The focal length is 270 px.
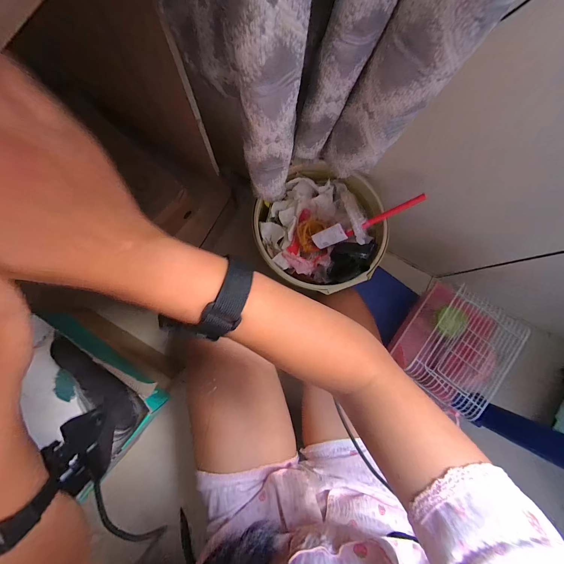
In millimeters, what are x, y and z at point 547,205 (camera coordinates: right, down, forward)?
(504, -145, 511)

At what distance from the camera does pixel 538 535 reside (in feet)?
0.48

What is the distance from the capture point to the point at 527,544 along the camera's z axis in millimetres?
143

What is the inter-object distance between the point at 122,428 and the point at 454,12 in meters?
0.74

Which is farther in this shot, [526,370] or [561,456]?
[526,370]

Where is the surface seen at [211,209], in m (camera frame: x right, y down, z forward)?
(-0.171, -0.175, 0.650)

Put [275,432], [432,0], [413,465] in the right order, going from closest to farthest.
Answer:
[432,0] → [413,465] → [275,432]

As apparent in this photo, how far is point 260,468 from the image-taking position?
1.421 feet

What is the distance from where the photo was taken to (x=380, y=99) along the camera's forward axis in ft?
0.59

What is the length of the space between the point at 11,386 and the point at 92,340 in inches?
19.96

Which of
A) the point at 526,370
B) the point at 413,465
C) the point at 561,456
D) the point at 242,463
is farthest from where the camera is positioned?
the point at 526,370

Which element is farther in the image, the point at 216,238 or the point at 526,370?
the point at 526,370

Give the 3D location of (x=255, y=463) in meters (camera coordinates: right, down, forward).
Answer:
(-0.042, 0.292, 0.432)

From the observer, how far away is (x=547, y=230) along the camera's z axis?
0.50 meters

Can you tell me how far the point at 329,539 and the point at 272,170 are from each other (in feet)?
1.14

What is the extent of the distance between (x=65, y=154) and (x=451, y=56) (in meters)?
0.20

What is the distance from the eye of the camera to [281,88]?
0.14 metres

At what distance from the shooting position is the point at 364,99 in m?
0.19

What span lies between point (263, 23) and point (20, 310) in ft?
0.60

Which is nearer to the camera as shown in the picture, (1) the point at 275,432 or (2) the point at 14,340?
(2) the point at 14,340

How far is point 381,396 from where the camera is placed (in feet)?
0.70

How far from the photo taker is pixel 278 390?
494 millimetres

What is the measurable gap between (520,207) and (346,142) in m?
0.56
